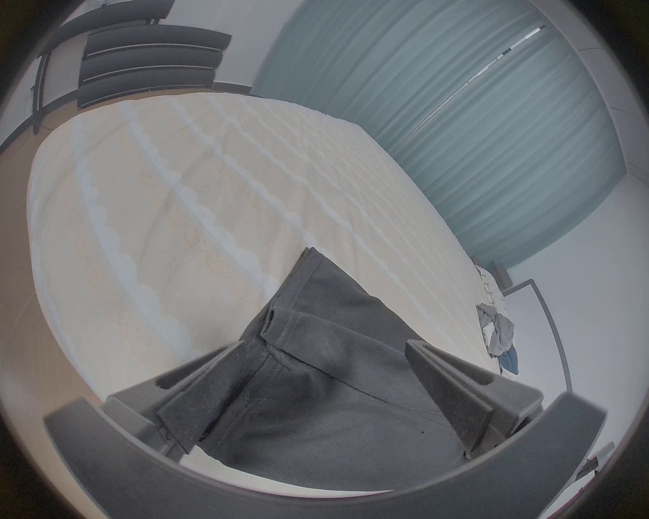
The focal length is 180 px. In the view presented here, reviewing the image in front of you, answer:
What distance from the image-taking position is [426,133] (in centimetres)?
108.4

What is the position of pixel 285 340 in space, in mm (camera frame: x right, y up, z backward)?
(-28, -61, -122)

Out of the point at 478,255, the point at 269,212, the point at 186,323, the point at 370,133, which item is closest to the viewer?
the point at 186,323

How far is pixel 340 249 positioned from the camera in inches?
8.88

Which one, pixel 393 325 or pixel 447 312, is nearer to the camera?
pixel 393 325

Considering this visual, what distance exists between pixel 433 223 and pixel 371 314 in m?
0.775

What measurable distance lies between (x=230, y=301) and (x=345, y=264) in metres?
0.141

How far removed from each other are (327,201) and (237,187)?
13.7 cm

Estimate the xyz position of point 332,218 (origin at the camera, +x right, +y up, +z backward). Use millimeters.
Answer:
(13, 59, -251)

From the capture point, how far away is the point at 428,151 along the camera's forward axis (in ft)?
3.769

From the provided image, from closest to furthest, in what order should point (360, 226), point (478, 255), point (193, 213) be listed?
point (193, 213), point (360, 226), point (478, 255)

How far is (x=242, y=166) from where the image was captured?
0.193 meters

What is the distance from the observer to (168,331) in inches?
3.27

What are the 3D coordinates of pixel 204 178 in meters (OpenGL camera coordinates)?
(-0.125, 0.085, -0.152)

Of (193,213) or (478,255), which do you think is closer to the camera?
(193,213)

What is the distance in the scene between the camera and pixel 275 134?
0.290 metres

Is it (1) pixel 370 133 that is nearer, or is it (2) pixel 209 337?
(2) pixel 209 337

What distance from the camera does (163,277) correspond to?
0.095 metres

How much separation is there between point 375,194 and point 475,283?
36.80 inches

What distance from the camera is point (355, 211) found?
305 millimetres

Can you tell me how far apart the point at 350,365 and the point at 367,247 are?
0.589 ft

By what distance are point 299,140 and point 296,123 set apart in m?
0.109

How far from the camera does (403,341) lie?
200 millimetres
